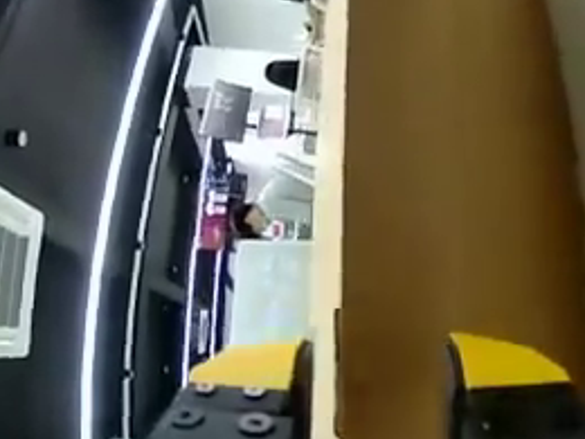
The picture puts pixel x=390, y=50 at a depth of 0.16 metres.
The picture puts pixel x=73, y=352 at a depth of 3.53 metres.
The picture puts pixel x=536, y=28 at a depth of 0.17 metres.
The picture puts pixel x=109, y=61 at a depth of 3.75 metres.
